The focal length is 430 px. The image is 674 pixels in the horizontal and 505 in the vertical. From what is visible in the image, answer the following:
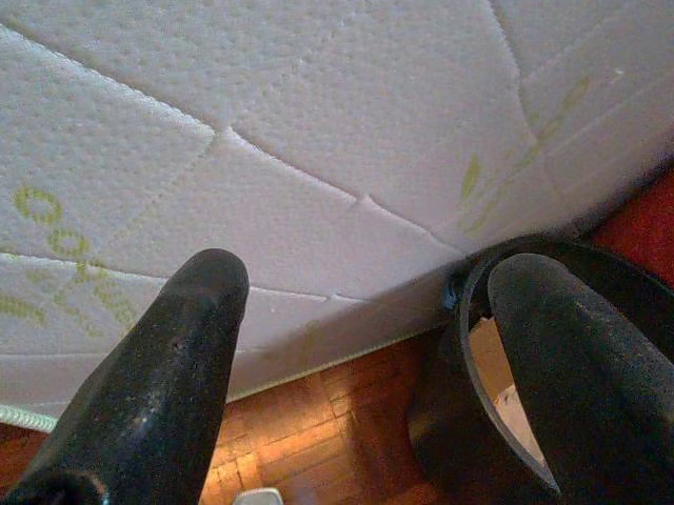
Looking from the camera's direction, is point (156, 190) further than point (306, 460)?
No

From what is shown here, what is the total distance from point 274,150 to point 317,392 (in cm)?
50.6

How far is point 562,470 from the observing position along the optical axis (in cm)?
7.4

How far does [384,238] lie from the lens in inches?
12.61

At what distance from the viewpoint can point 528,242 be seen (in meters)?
0.447

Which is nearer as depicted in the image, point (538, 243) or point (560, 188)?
point (560, 188)

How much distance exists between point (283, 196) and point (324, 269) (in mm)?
111

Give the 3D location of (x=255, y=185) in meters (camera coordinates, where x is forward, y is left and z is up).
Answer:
(0.211, 0.041, 0.034)

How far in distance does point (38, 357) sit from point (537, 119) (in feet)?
1.162

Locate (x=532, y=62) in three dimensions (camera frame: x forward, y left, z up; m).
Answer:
(0.211, -0.097, 0.096)

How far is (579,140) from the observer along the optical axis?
306mm

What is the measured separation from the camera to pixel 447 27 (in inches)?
6.77

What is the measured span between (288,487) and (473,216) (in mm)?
442

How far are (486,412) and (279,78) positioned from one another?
299mm

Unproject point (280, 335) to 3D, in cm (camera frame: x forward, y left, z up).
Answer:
(42.5, 5.7, -8.1)

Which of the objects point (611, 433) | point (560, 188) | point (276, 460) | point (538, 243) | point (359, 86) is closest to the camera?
point (611, 433)

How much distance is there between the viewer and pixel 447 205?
31.3 cm

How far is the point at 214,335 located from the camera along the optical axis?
7.6 cm

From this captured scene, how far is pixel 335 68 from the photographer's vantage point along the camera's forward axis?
169mm

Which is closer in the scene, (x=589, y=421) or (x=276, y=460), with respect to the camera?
(x=589, y=421)

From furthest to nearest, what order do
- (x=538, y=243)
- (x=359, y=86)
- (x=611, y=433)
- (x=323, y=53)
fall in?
(x=538, y=243)
(x=359, y=86)
(x=323, y=53)
(x=611, y=433)

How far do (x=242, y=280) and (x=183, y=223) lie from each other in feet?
0.429

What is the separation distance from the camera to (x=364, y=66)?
0.173 meters
